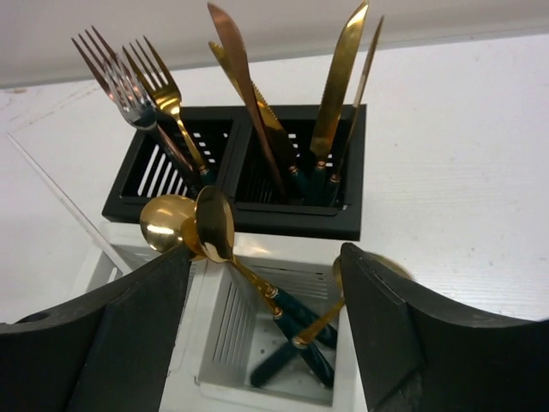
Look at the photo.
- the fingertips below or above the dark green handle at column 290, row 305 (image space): Above
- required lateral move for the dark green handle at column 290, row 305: Right
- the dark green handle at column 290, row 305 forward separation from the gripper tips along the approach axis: 1.7 centimetres
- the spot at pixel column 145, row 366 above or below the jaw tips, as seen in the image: Below
